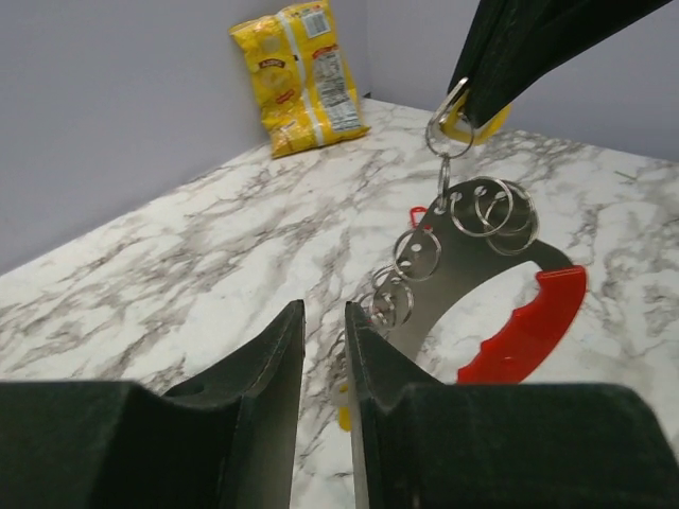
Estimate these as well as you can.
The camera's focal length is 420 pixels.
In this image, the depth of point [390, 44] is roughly 78 centimetres.
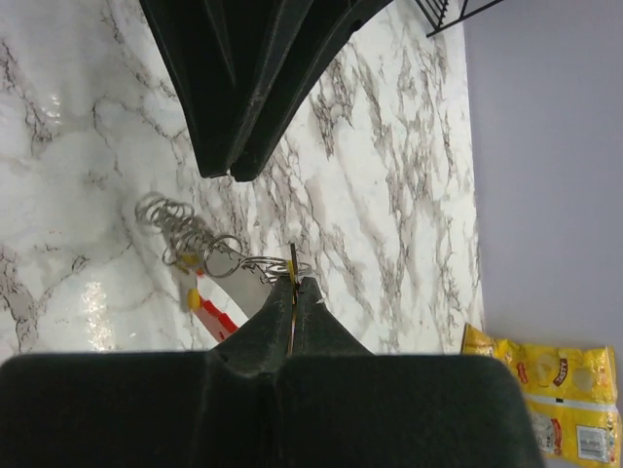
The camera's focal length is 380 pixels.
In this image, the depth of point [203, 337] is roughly 33 centimetres.
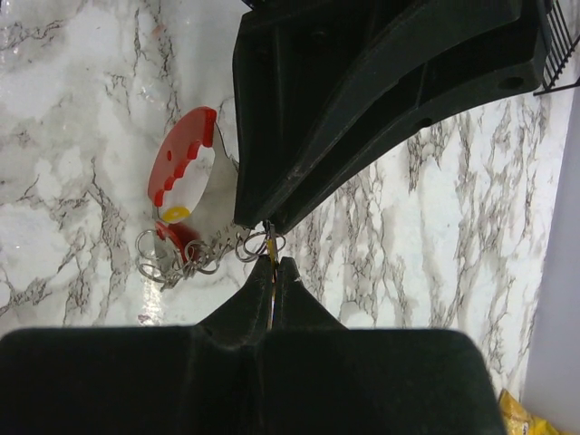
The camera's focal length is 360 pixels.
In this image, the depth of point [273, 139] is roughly 14 centimetres.
